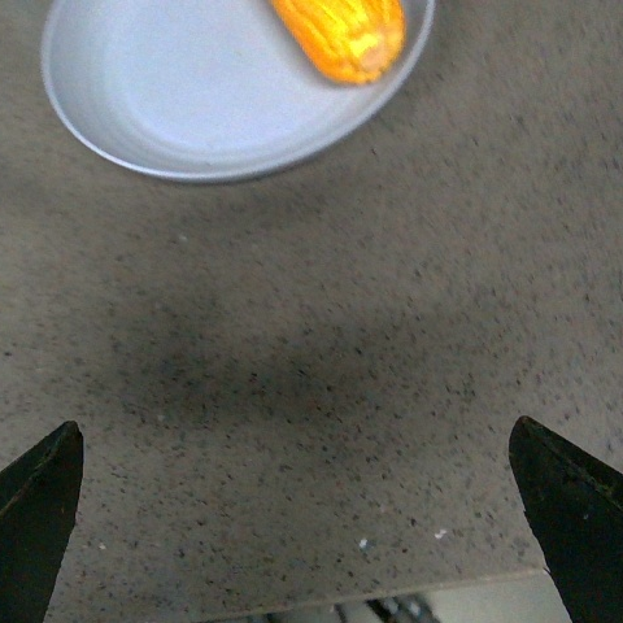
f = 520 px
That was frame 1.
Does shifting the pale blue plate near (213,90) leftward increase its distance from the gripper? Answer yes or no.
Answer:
Yes
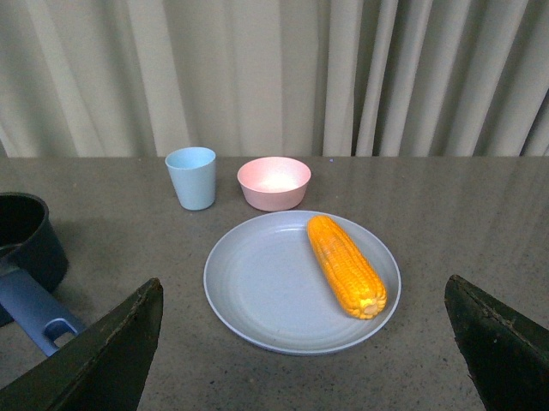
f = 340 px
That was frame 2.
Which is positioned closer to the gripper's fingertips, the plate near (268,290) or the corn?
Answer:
The corn
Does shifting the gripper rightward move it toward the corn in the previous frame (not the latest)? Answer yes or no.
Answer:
Yes
